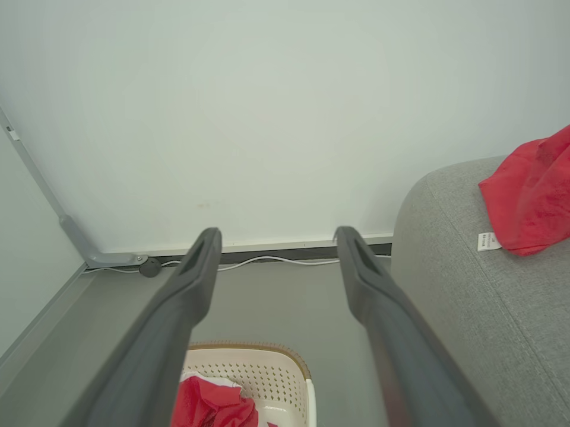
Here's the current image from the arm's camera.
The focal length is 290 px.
Which lies at a shorter distance from the camera: the point at <314, 158> or the point at <553, 324>?
Of the point at <314, 158> and the point at <553, 324>, the shallower in depth is the point at <553, 324>.
Tell me whether the point at <43, 172> is closer to the camera than the point at <195, 69>.
No.
If I drew a straight line from the point at <541, 84> to the point at <43, 172>, how long would it be? Give it in cm.
From the point at <541, 84> to the point at <43, 172> it is 108.4 cm.
camera to the point at <462, 57> distance pls
Give it in cm.
The distance between the lens and the point at <462, 57> is 51.1 cm.
What's the distance to the point at <541, 84> from the camera position? Give it in cm.
In camera coordinates, the point at <541, 84> has a depth of 52.1 cm.
What is the true 3D distance from the point at <53, 396> to the point at <553, 324>? Give it in cm.
The point at <553, 324> lies at a distance from the point at <53, 396> of about 80.1 cm.
What's the depth of the point at <53, 396> in this frame? Give it in cm.
In camera coordinates, the point at <53, 396> has a depth of 55.2 cm.
